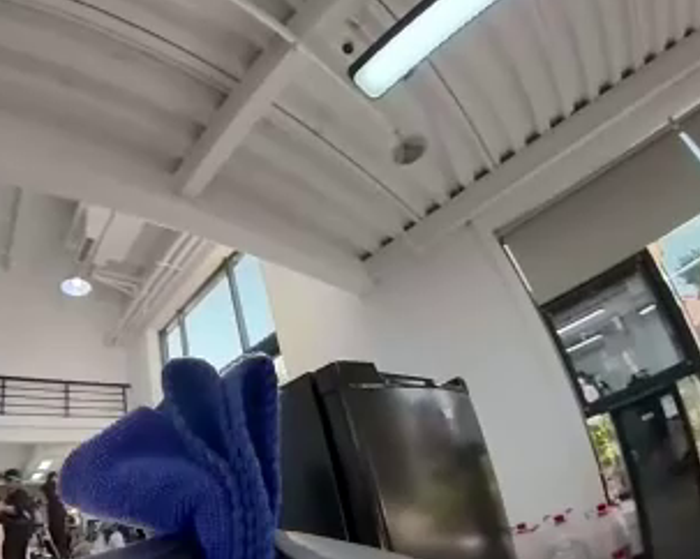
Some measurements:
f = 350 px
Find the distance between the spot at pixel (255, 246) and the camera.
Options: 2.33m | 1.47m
2.33m
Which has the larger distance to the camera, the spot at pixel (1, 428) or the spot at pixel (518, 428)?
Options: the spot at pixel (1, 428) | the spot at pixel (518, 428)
the spot at pixel (1, 428)
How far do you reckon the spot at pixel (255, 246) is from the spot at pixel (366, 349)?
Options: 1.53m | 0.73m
1.53m
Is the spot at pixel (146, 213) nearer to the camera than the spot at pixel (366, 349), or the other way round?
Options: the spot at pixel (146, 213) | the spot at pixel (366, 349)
the spot at pixel (146, 213)
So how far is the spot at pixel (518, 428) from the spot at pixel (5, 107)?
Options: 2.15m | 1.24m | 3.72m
3.72m
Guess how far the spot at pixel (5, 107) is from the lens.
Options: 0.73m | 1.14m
1.14m
